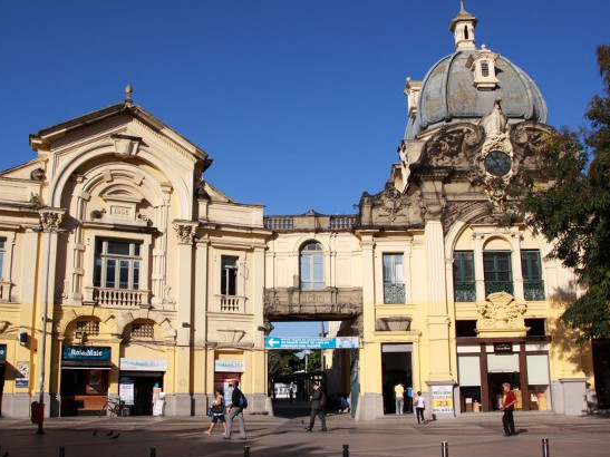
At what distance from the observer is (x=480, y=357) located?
34.5m

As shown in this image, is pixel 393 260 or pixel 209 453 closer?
pixel 209 453

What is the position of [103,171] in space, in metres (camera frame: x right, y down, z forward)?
(-8.77, -2.50, 33.77)

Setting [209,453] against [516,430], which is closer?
[209,453]

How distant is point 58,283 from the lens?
32.0m

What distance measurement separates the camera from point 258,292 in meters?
34.9

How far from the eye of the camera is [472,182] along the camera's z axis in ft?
117

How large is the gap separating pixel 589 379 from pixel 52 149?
25134 millimetres

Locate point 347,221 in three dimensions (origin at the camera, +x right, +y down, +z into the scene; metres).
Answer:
(1.95, -0.34, 36.05)

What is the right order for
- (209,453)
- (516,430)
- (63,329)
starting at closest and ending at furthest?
1. (209,453)
2. (516,430)
3. (63,329)

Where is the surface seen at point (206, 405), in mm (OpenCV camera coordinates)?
(-4150, 7467, 33071)

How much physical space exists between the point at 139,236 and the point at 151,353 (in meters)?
5.03

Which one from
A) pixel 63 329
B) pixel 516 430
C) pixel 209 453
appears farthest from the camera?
pixel 63 329

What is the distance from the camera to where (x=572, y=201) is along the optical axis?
22715mm

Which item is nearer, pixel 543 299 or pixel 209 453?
pixel 209 453

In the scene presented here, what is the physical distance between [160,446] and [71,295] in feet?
43.7

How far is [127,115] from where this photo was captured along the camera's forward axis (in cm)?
3421

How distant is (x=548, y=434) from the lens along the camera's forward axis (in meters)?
24.6

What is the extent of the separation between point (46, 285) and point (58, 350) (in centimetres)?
265

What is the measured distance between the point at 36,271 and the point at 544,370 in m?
22.2

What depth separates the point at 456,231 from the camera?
35.3 m

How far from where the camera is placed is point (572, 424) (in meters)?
29.4

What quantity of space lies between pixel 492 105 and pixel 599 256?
1764cm
